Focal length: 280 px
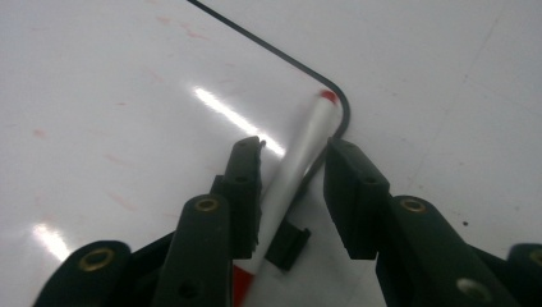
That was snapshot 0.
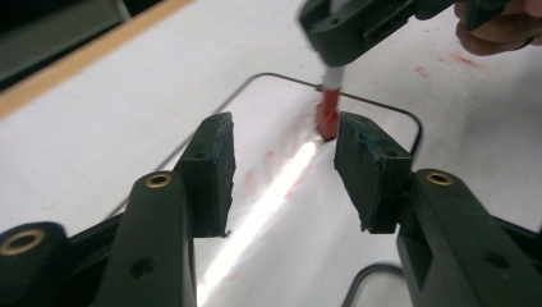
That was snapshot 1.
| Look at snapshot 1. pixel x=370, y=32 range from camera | 112 millimeters. |
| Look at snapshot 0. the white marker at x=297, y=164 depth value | 114 millimeters. |
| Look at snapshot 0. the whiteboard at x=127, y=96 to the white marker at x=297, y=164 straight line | 82 millimeters. |
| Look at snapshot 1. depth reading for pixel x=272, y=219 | 175 millimeters. |
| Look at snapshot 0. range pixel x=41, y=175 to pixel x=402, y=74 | 170 millimeters. |
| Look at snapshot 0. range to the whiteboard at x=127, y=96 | 125 millimeters. |
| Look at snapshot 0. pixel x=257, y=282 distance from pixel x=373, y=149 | 75 millimeters. |
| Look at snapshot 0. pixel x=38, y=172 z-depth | 109 millimeters. |
